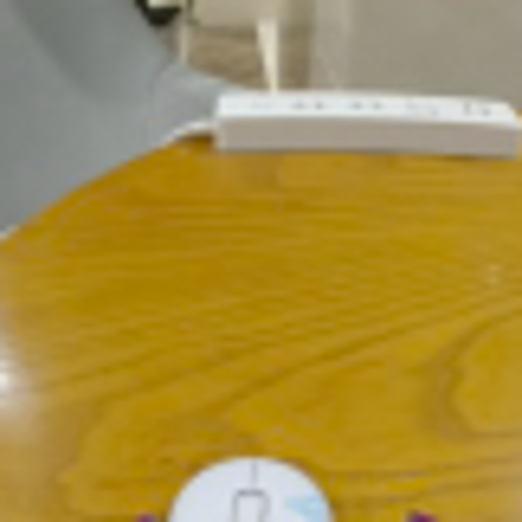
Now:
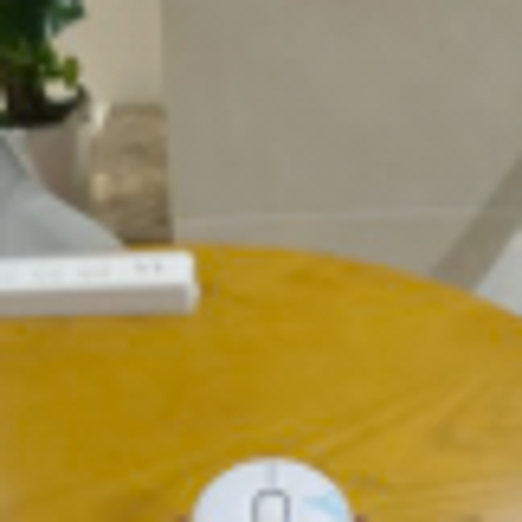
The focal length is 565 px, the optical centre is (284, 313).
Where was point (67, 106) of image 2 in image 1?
[172, 10]
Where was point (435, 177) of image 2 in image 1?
out of view
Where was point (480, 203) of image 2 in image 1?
out of view
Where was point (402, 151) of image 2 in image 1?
out of view
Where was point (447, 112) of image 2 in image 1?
out of view
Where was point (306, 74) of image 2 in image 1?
out of view
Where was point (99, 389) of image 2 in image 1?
[475, 222]
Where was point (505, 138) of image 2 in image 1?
out of view
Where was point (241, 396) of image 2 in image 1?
out of view
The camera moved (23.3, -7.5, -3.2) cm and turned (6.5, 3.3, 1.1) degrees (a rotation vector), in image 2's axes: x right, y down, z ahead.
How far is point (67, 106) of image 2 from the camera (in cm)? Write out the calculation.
In image 1: (172, 10)
Lens distortion: too large to triangulate
Depth ≈ 157.4 cm
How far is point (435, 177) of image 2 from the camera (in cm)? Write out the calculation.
In image 1: out of view, so can't triangulate
Depth ≈ 97.1 cm
